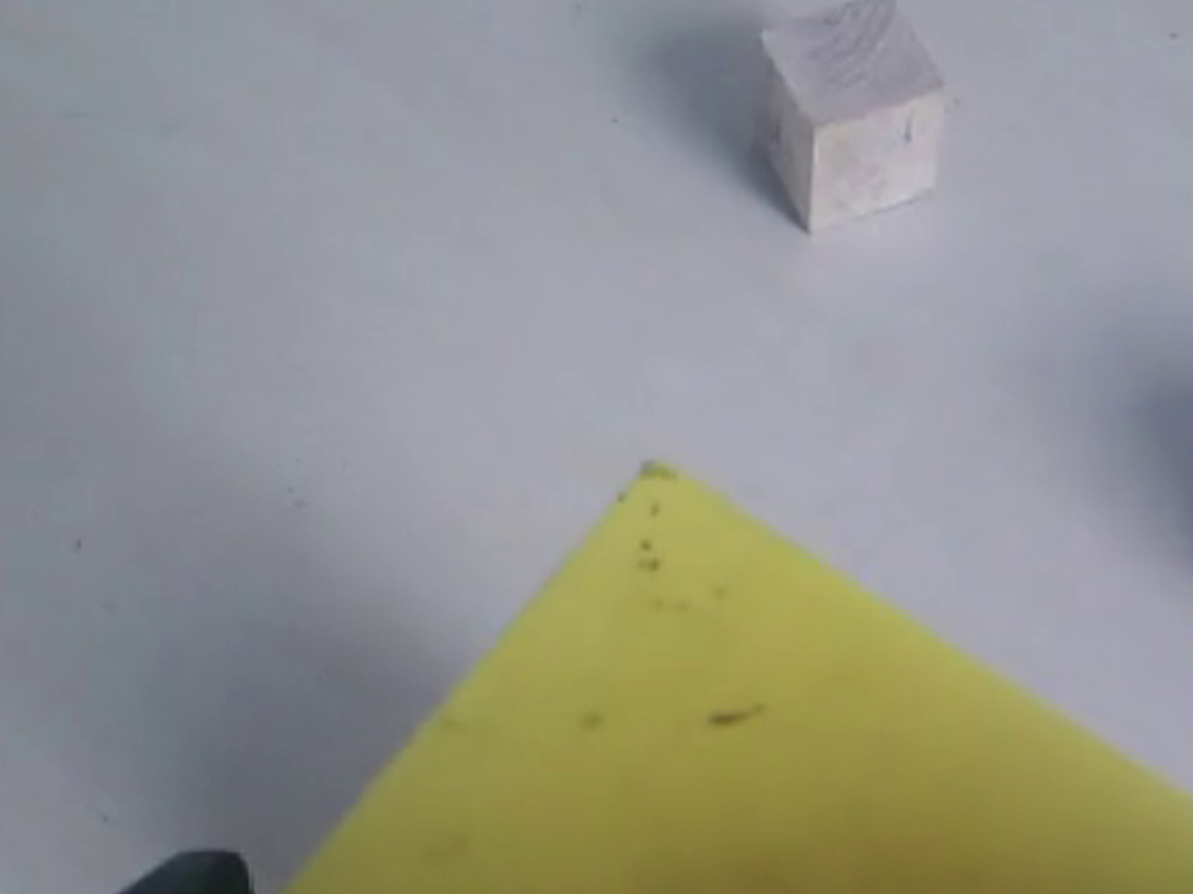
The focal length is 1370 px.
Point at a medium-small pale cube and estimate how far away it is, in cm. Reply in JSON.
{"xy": [859, 99], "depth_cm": 36.1}
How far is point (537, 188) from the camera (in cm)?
40.3
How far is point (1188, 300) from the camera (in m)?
0.374
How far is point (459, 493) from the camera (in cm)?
35.5
